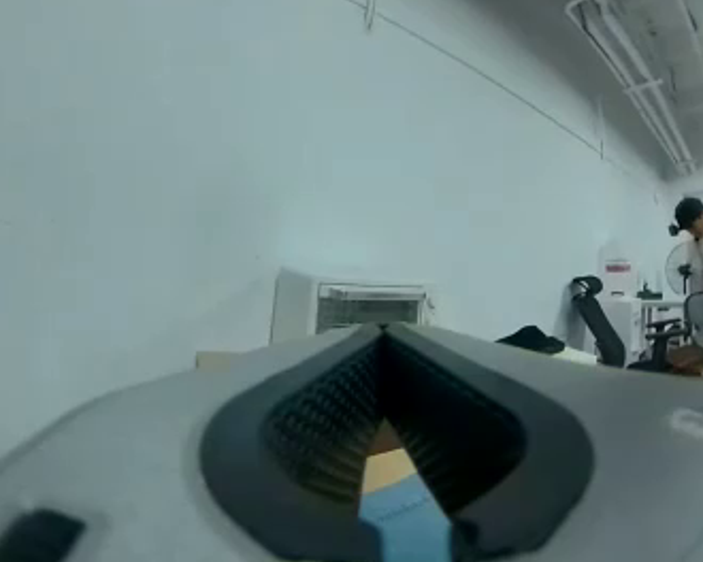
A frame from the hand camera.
Need depth of the spot at pixel 629,107 from the camera.
a. 442 cm b. 301 cm c. 949 cm d. 647 cm
b
Work out how far the spot at pixel 284,275 is from the camera's viewpoint.
a. 20 cm b. 94 cm c. 9 cm d. 43 cm
b
How far is the spot at pixel 280,337 from me, looking through this camera?
a. 161 cm b. 54 cm c. 93 cm
c
Calculate the distance from the spot at pixel 284,275 to the spot at pixel 525,262.
a. 65 cm b. 31 cm c. 282 cm d. 135 cm
d
Which one is more distant from the lens: the spot at pixel 663,47 or the spot at pixel 203,137?
a. the spot at pixel 203,137 b. the spot at pixel 663,47
b
how far is it the spot at pixel 203,137 to the spot at pixel 384,169
a. 65 cm b. 29 cm
a
What is the depth value of the spot at pixel 525,262?
a. 166 cm b. 97 cm c. 482 cm d. 283 cm
a
Work out how far the spot at pixel 384,169 is from the camera's viewpoint.
a. 114 cm b. 55 cm
a
